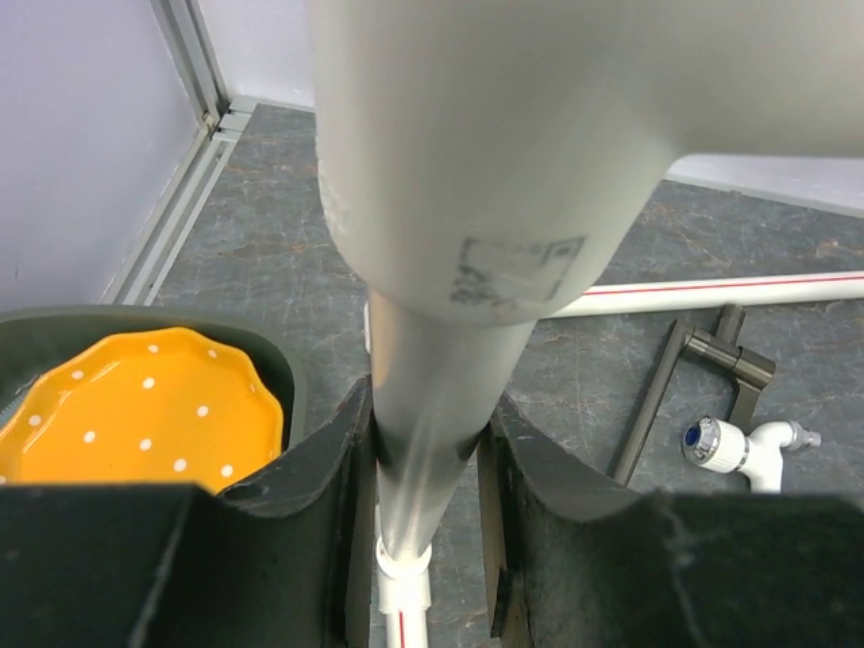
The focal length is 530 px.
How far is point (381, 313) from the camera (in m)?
0.080
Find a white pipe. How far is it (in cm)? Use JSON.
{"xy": [787, 289], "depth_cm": 46.8}
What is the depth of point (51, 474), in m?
0.346
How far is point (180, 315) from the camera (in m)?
0.375
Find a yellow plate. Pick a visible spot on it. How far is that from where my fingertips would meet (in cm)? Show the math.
Where the fingertips would meet: pixel (433, 393), depth ≈ 14.9 cm
Yellow plate: pixel (154, 405), depth ≈ 36.7 cm
Ahead = object depth - fingertip depth = 36.7 - 14.9 = 21.8 cm
Right of the fingertips ≈ -19.7 cm
Down from the fingertips ≈ 3.6 cm
Distance = sqrt(ahead^2 + right^2 + down^2) = sqrt(21.8^2 + (-19.7)^2 + 3.6^2) = 29.6 cm
